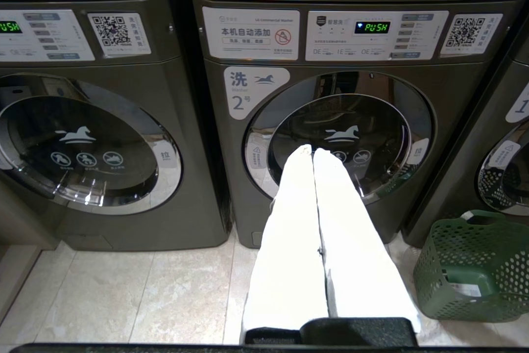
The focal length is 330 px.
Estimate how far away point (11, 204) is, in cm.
114.2
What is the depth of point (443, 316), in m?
1.18
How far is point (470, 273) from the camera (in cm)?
131.8
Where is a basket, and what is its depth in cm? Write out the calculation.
Position in the image: (488, 267)
Edges: (491, 212), (491, 322)
Span in pixels = 322 - 212 = 110 px
Physical span ~ 40.2 cm
Depth = focal length * physical span / span in pixels = 330 * 40.2 / 110 = 120.6 cm
